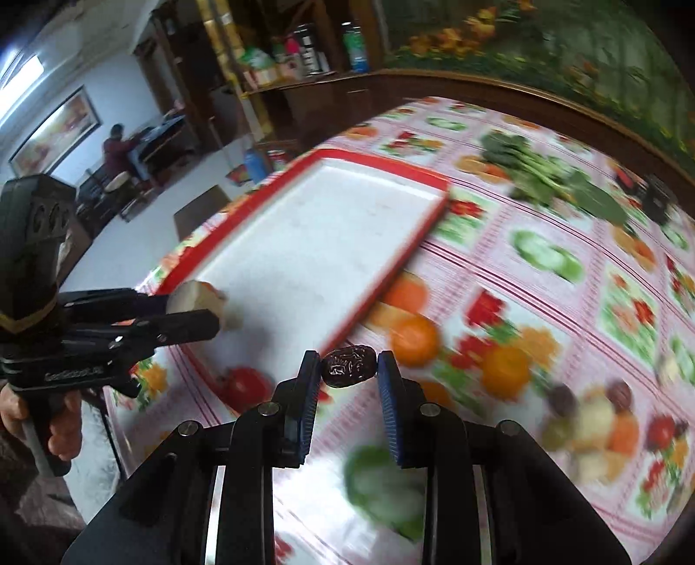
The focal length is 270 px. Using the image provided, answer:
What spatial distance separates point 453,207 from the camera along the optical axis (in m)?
0.27

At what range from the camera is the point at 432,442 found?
0.209 feet

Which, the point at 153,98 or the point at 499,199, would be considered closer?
the point at 499,199

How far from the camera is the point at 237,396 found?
0.17 metres

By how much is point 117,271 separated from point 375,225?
272.4 centimetres

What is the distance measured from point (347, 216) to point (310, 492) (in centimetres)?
26.4

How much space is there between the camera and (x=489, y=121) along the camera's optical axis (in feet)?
1.28

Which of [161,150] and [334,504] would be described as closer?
[334,504]

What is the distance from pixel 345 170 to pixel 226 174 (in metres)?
2.49

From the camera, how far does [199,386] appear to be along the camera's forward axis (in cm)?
20.2

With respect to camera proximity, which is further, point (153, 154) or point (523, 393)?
point (153, 154)

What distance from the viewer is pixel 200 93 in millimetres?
2416

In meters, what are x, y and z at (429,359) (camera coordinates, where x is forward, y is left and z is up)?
(0.166, -0.055, -0.046)

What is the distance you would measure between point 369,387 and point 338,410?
2.8 cm

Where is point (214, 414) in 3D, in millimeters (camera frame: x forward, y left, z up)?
(184, 107, -102)

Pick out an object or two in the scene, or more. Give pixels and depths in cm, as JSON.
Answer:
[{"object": "wrinkled date", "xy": [348, 365], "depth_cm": 11.5}]

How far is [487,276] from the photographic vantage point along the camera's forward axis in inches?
8.26

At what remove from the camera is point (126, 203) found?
2.59m
